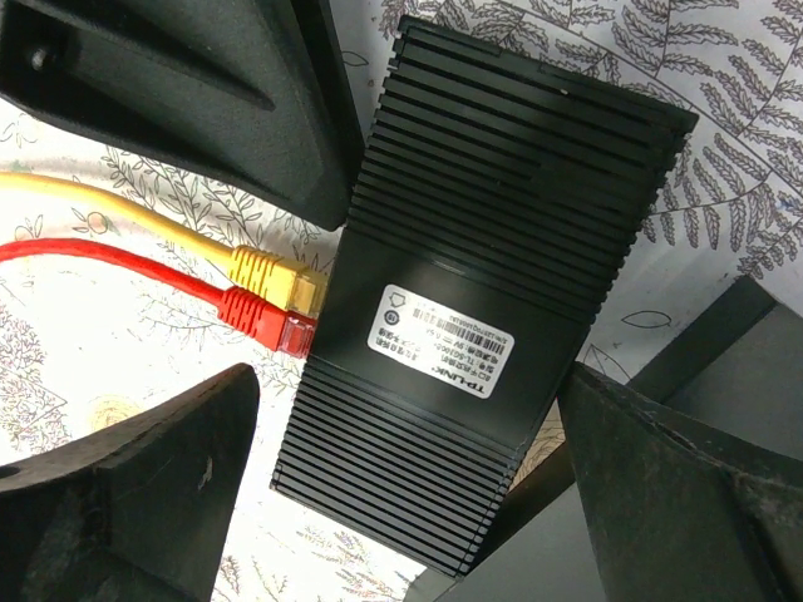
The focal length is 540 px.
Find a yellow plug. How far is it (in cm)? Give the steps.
Position in the image: (270, 275)
Endpoints: (269, 302), (283, 259)
Apparent size = sqrt((283 - 269)**2 + (302 - 259)**2) = 45 px
Actual size ~ 1.4 cm
Depth = focal length * actual size / apparent size = 540 * 1.4 / 45 = 16.8 cm
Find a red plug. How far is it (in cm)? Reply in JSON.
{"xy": [281, 329], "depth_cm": 16.3}
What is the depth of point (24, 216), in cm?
20.0
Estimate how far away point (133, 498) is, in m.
0.083
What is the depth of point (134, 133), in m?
0.122
